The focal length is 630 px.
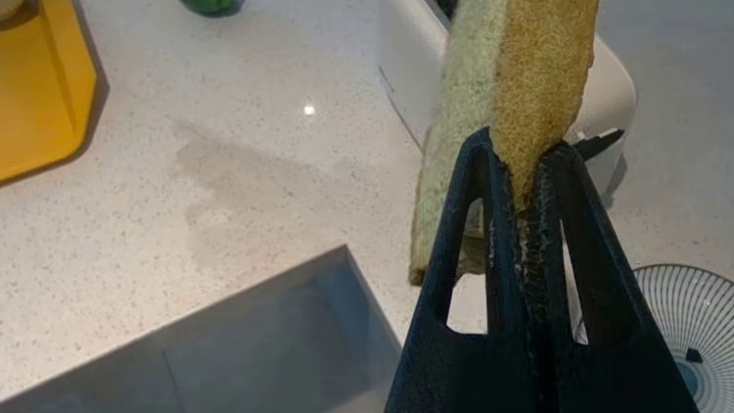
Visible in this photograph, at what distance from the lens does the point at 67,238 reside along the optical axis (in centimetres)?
57.6

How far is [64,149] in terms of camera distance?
60.9 cm

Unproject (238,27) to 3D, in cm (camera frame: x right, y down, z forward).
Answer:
(-13.6, -19.4, 69.2)

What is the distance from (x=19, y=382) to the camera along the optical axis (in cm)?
51.8

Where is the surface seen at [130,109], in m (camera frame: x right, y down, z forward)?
(-0.228, -0.096, 0.642)

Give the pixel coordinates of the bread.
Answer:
[526, 22]

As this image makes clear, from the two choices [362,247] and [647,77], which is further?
[647,77]

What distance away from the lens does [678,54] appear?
0.664 metres

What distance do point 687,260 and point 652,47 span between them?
10.56 inches

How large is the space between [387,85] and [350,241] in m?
0.163

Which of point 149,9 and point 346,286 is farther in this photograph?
point 149,9

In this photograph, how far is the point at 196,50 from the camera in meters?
0.678

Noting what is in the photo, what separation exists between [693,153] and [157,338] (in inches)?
20.88

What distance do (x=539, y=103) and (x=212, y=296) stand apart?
48.3cm

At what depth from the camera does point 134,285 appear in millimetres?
553

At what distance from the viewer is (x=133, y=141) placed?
0.624 metres

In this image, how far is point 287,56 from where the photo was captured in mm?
672

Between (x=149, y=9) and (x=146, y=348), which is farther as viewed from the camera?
(x=149, y=9)
